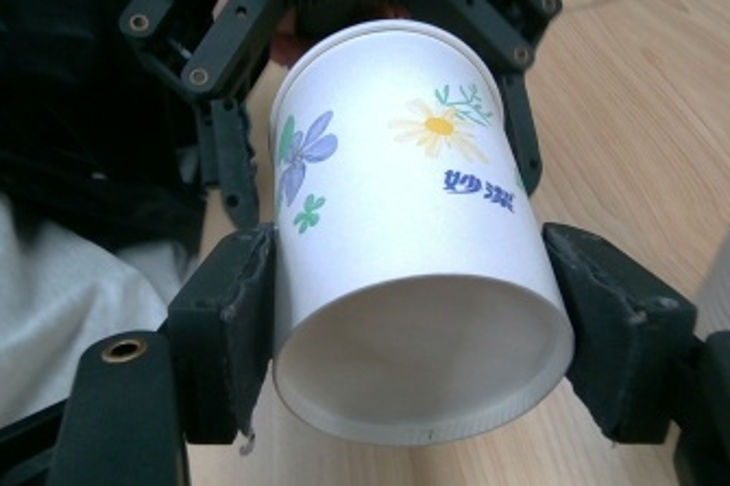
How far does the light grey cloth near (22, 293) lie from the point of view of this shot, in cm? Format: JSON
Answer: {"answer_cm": 24.8}
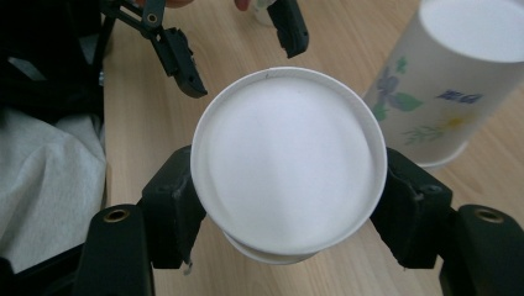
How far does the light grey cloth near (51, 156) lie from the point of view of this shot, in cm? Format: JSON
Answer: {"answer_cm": 26.2}
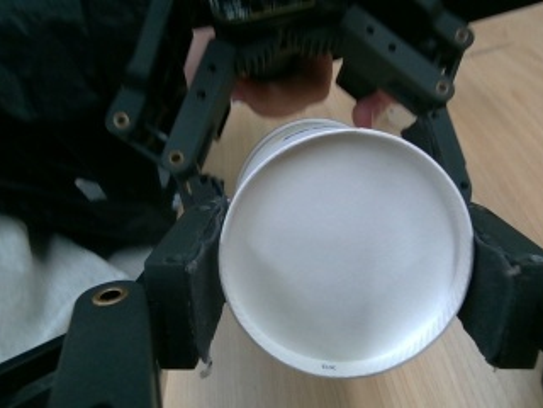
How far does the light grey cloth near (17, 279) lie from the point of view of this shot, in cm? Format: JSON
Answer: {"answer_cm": 23.2}
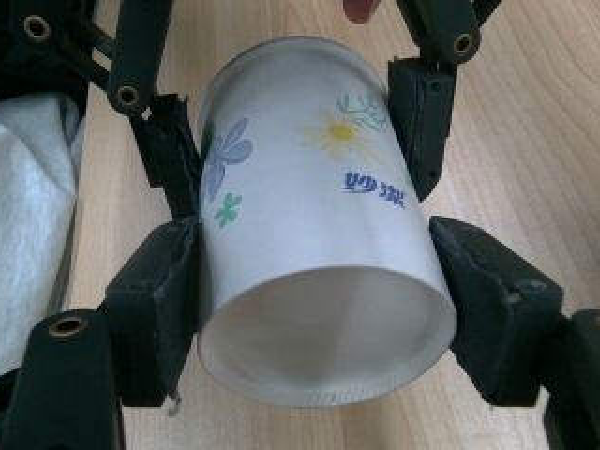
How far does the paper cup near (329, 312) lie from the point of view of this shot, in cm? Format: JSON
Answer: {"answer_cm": 7.2}
